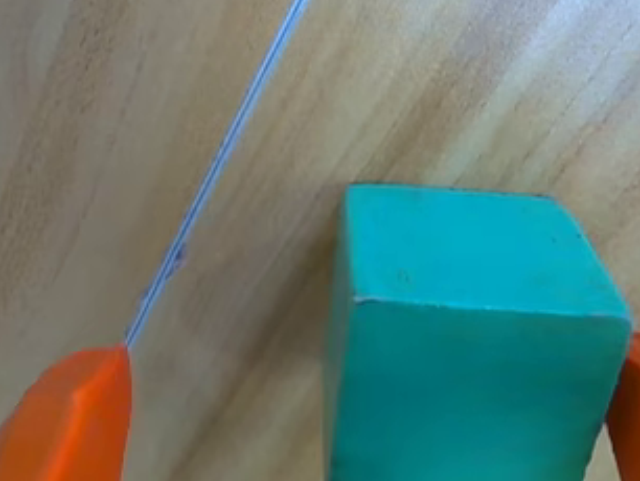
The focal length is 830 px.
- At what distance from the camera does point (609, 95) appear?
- 5.6 in
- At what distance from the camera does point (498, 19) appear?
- 5.3 in
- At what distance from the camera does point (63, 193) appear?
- 5.9 in
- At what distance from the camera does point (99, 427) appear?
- 4.6 in
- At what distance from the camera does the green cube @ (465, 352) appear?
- 4.6 in
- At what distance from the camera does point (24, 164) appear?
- 5.8 in
